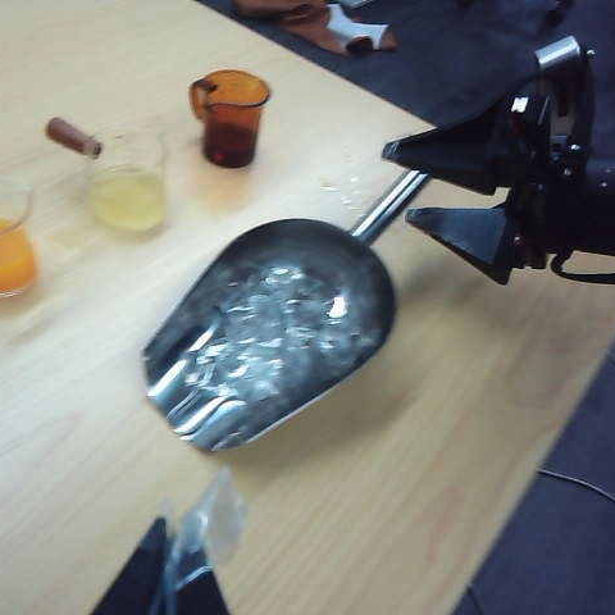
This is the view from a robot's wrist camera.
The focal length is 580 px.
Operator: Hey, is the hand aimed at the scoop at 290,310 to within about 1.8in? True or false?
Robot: false
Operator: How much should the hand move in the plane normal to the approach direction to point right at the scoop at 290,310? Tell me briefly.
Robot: Shift 1.7in to the right and 3.7in down.
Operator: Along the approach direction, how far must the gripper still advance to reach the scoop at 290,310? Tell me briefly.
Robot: Something like 9.6in.
